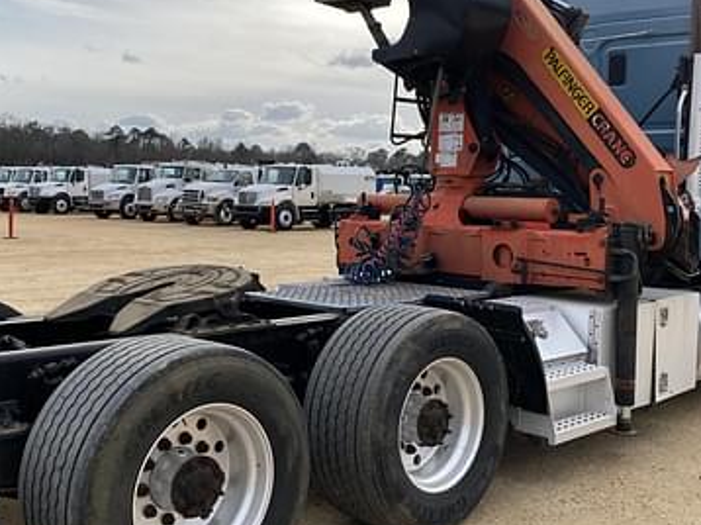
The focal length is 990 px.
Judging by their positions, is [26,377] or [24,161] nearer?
[26,377]

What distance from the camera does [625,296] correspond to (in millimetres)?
5557

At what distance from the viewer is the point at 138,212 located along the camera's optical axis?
36.5m

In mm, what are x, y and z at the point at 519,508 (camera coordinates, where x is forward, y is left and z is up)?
(4862, -829, -1204)

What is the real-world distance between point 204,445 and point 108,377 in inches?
19.7

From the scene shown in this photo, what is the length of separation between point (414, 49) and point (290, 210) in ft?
83.2

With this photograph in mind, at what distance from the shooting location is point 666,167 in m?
5.80

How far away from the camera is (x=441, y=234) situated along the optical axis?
6376 millimetres

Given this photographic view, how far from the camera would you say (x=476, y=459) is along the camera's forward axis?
4627 millimetres

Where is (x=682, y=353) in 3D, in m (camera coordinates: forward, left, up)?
(6.04, -2.01, -0.55)

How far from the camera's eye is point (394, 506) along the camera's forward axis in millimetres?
4160

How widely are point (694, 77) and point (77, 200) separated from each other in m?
37.3

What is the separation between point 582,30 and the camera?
21.5ft

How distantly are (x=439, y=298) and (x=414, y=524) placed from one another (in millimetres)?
1418

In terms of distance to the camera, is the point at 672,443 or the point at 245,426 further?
the point at 672,443

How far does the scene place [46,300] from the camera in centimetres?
1204

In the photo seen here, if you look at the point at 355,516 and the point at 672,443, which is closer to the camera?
the point at 355,516

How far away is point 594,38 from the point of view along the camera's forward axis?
701cm

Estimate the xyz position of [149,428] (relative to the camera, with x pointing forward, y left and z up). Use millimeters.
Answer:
(3292, 668, -551)

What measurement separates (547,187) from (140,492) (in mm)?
3923

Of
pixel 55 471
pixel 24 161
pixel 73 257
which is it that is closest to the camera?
pixel 55 471

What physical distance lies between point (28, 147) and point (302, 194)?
51.7m

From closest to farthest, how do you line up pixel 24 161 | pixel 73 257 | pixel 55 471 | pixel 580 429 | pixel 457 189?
pixel 55 471 → pixel 580 429 → pixel 457 189 → pixel 73 257 → pixel 24 161
